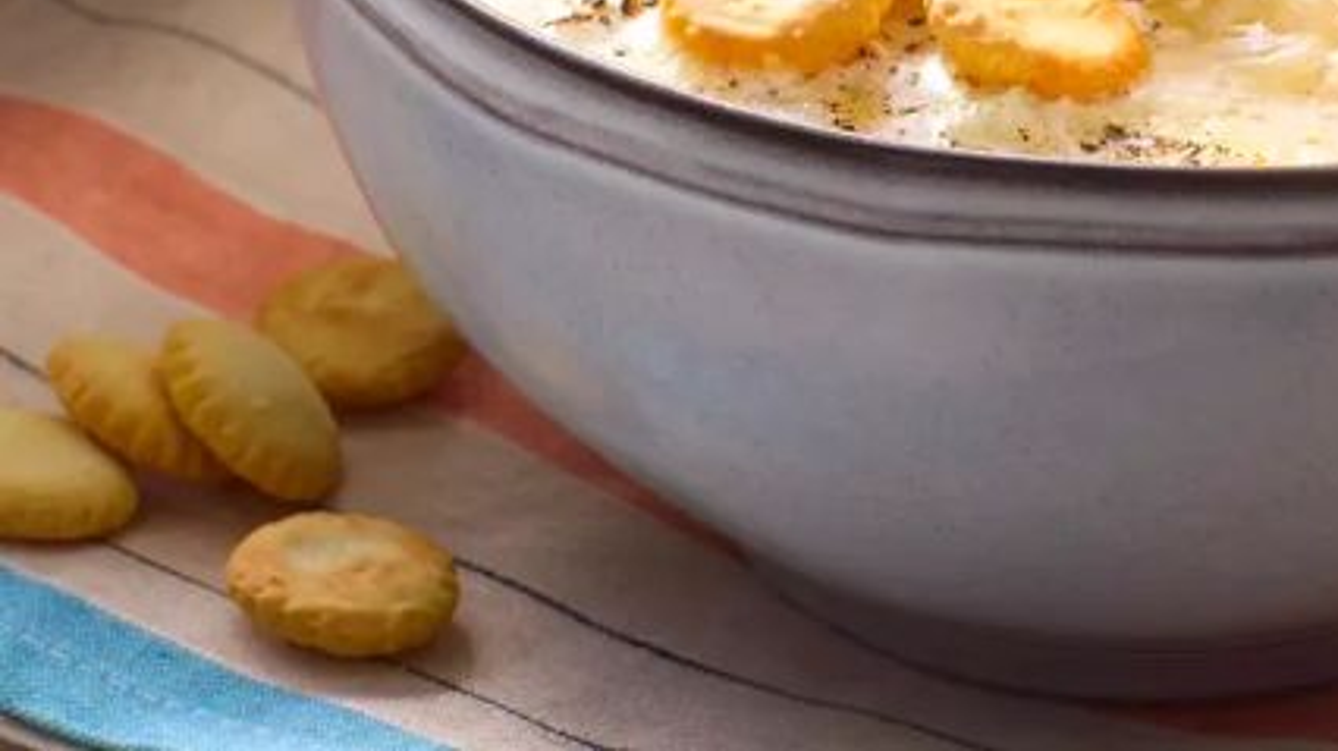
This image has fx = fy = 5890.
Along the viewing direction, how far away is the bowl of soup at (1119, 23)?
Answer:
Approx. 0.495m.
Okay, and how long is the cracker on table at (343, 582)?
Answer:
Approx. 0.019m.
